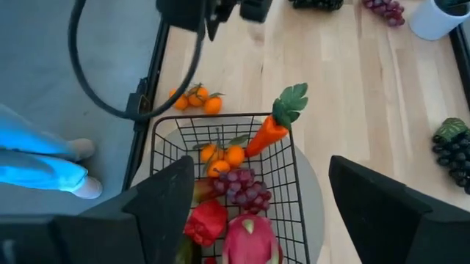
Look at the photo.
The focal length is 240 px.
If columns are counted from the image's right edge, is the carrot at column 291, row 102's column number minus the red pepper at column 204, row 226's positive or negative? negative
Suppose something hits the red pepper at column 204, row 226 on the side opposite the carrot. Does the red pepper at column 204, row 226 move right or left in the image? right
If each object's y is its pixel distance from the top edge of the image, which is nearer zero, the red pepper at column 204, row 226 or the carrot? the carrot
